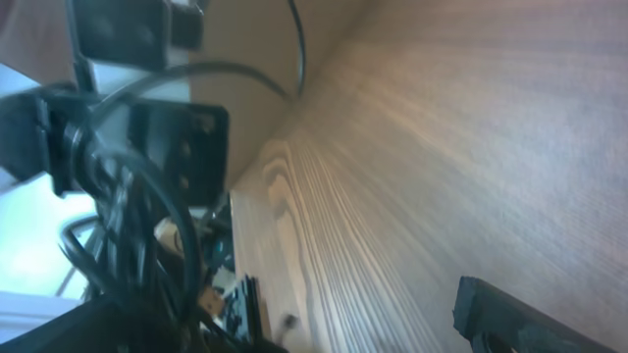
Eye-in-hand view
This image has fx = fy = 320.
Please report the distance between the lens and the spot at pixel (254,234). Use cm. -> Around 65.0 cm.
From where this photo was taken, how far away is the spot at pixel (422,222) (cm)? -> I'd estimate 33.3 cm.
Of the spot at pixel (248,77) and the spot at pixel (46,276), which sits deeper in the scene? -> The spot at pixel (46,276) is the more distant one.
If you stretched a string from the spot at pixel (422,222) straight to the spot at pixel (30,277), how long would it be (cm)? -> Somewhere around 351.0 cm.
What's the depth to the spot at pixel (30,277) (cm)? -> Its depth is about 267.1 cm.
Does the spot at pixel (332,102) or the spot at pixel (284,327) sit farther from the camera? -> The spot at pixel (332,102), by depth.
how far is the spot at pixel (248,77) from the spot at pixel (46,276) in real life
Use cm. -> Around 307.4 cm, point to point.
